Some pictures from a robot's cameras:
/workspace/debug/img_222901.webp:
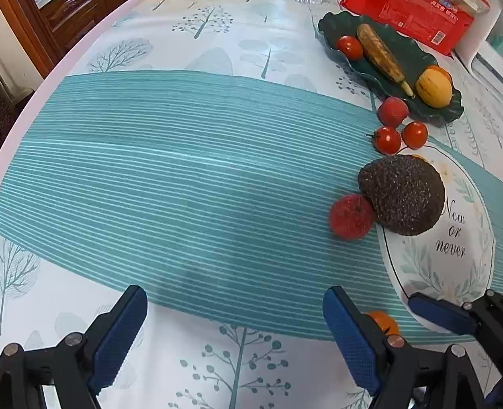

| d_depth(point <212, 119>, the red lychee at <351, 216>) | 53 mm |
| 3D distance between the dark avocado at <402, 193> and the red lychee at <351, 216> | 41 mm |
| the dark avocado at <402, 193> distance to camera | 146 mm |
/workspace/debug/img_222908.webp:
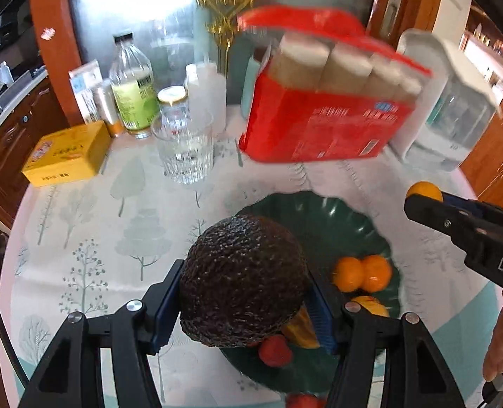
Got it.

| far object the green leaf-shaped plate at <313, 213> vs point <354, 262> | The green leaf-shaped plate at <313, 213> |
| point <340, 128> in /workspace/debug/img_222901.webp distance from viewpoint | 222 mm |
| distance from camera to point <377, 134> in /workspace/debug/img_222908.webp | 305 mm |
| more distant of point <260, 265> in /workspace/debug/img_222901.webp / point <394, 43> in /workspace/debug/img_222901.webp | Point <394, 43> in /workspace/debug/img_222901.webp |
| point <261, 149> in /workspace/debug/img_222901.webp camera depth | 204 mm |
